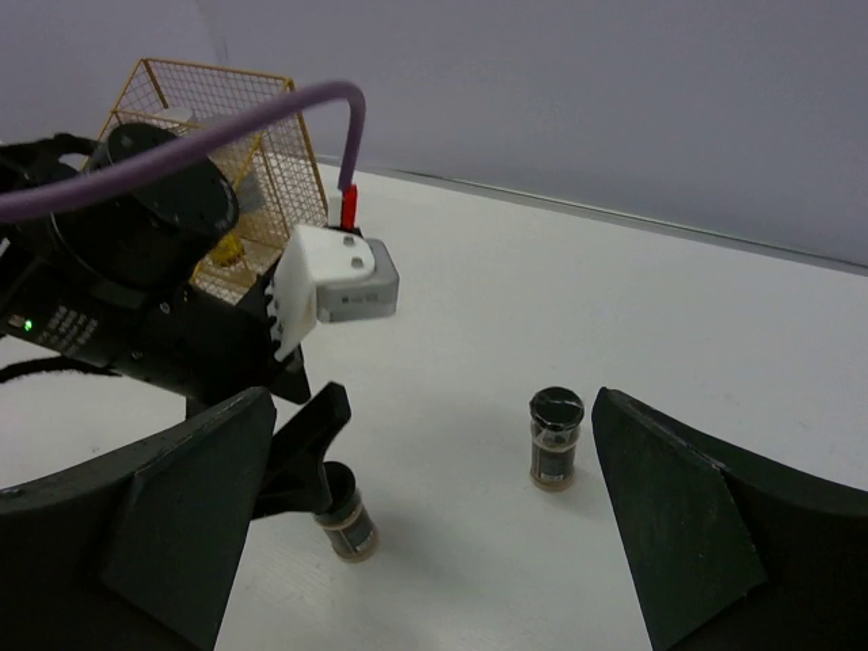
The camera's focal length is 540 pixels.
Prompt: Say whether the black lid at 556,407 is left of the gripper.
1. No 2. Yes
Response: 1. No

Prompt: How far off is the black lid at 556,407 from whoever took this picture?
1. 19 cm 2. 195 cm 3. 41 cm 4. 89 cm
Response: 3. 41 cm

